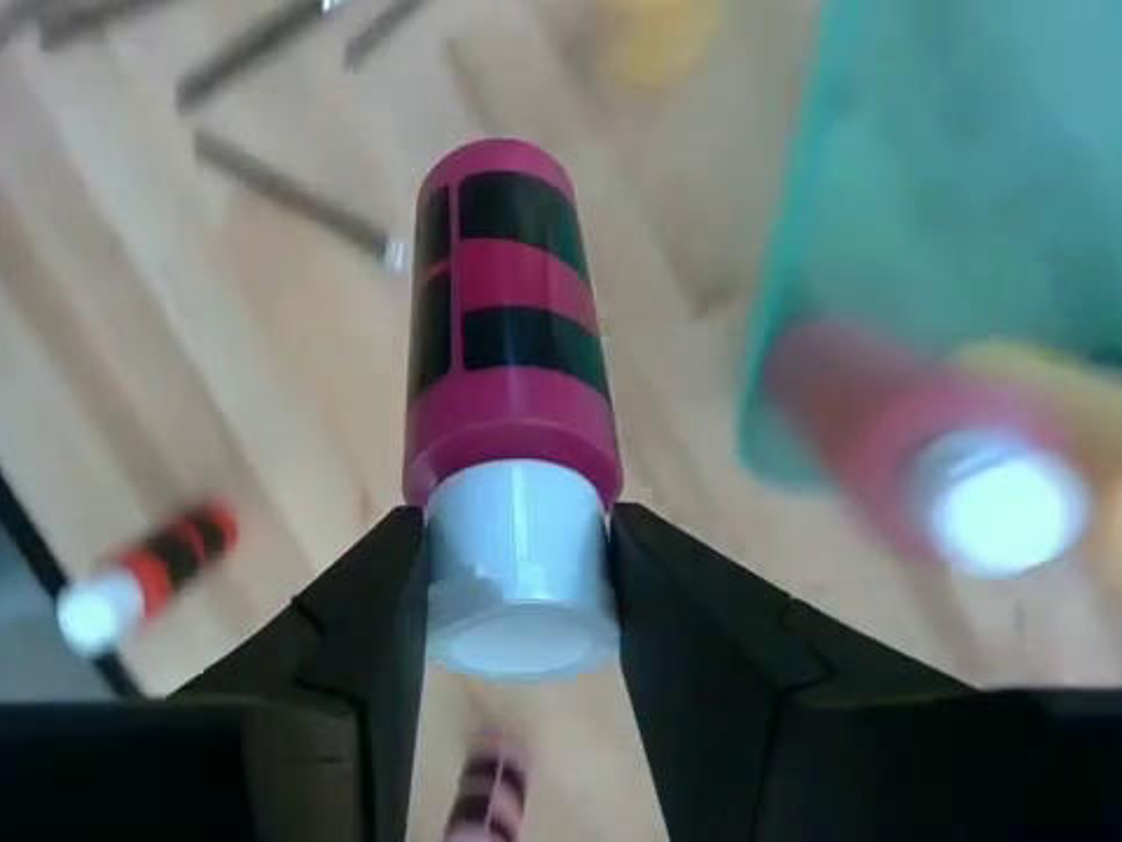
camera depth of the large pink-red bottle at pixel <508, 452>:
10.9cm
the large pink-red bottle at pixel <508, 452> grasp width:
3.2cm
